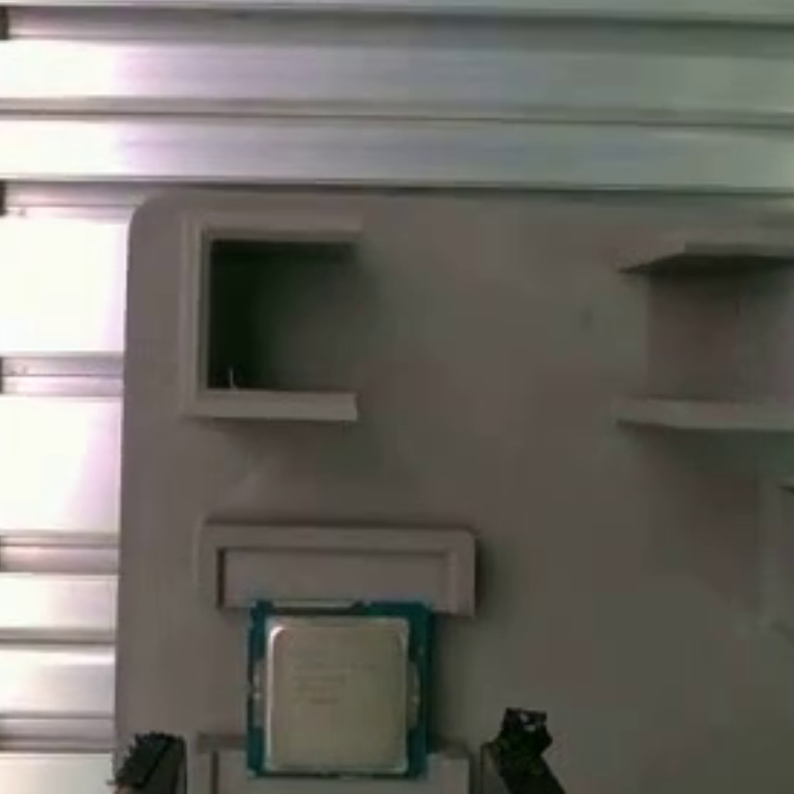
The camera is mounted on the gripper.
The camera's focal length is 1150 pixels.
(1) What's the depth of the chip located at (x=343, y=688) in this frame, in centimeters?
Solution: 23.6 centimeters
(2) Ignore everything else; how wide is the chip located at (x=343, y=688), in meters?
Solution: 0.038 meters
